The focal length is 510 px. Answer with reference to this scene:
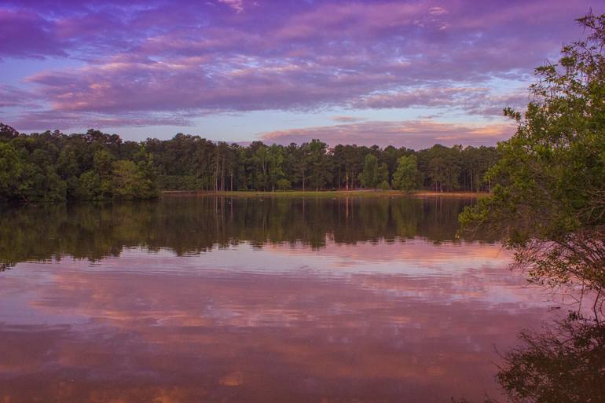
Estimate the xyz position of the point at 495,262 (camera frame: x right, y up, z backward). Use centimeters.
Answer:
(878, -279, -2330)

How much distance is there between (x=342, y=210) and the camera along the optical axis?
67875 mm

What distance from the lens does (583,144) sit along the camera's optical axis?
11180 millimetres

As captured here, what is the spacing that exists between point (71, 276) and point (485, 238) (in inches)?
914

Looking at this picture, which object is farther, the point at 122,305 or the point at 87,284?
the point at 87,284

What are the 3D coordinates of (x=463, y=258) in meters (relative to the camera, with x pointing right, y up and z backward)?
(7.76, -2.73, -24.73)

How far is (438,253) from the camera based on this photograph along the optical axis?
87.0 ft

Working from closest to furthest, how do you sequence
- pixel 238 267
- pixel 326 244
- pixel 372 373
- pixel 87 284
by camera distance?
pixel 372 373 → pixel 87 284 → pixel 238 267 → pixel 326 244

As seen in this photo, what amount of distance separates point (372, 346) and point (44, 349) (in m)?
7.19

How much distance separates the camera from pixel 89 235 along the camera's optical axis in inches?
1325

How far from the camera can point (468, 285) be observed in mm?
18250

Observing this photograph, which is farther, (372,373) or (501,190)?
(501,190)

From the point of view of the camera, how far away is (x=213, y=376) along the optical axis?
984cm

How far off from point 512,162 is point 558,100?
189cm

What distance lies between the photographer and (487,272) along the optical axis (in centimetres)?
2095

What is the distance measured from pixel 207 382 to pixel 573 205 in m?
8.97

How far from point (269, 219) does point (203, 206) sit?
26232 mm

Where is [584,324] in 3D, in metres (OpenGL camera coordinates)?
(7.33, -3.20, -13.28)

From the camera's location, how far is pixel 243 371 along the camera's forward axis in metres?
10.1

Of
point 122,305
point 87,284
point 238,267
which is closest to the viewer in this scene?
point 122,305

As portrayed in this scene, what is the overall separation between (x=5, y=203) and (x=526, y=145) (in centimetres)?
8266

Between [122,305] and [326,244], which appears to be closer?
[122,305]

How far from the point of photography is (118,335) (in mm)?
12195
